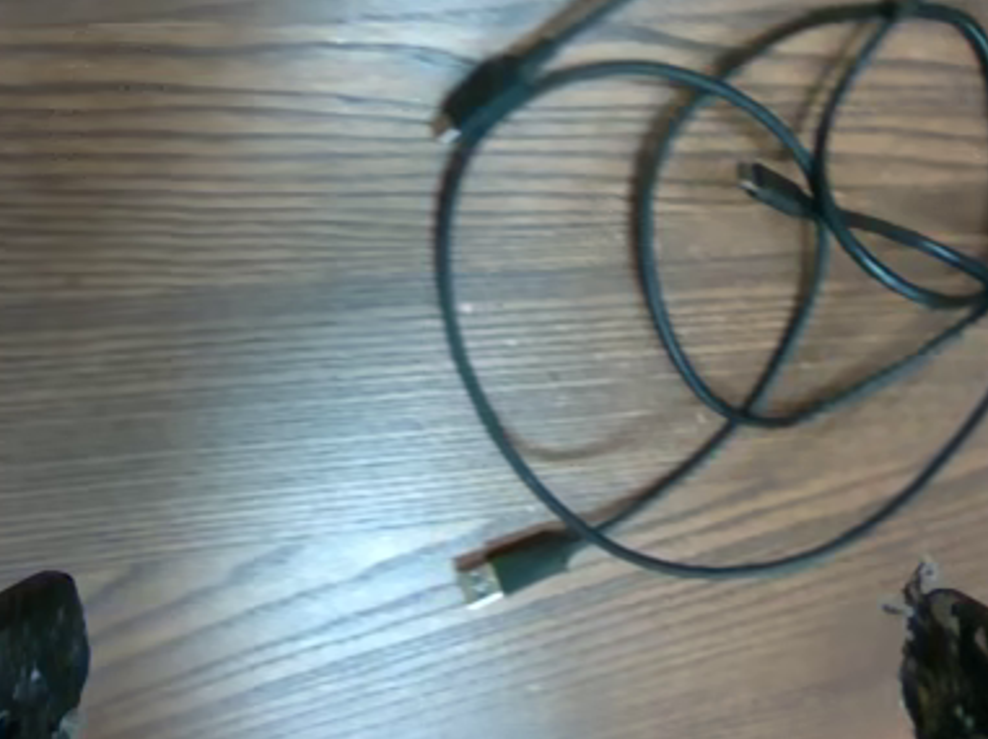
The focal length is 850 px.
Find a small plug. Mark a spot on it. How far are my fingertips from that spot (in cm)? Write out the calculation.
Where the fingertips would meet: at (496, 624), depth ≈ 9.5 cm
Small plug: at (530, 558), depth ≈ 29.9 cm
Ahead = object depth − fingertip depth = 29.9 − 9.5 = 20.4 cm
Right of the fingertips ≈ 1.0 cm
Down from the fingertips ≈ 4.9 cm
Total distance = √(ahead² + right² + down²) = √(20.4² + 1.0² + 4.9²) = 21.0 cm
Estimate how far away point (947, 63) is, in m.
0.277
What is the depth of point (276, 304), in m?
0.251
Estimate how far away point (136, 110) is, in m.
0.223
